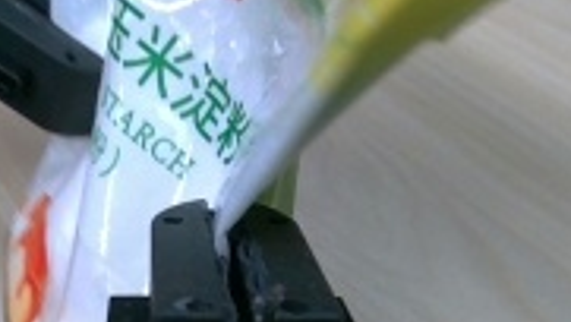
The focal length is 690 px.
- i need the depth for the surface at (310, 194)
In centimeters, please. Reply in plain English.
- The distance from the camera to the surface at (310, 194) is 24.1 cm.
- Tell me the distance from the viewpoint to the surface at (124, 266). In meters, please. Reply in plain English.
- The surface at (124, 266) sits 0.125 m from the camera.
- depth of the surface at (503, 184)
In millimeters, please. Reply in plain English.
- From the lens, the surface at (503, 184) is about 239 mm away.
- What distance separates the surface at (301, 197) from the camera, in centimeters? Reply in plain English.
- In this image, the depth of the surface at (301, 197) is roughly 24.0 cm.
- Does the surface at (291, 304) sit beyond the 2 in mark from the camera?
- yes
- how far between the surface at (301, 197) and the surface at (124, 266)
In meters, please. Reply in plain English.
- The segment joining the surface at (301, 197) and the surface at (124, 266) has a length of 0.121 m.
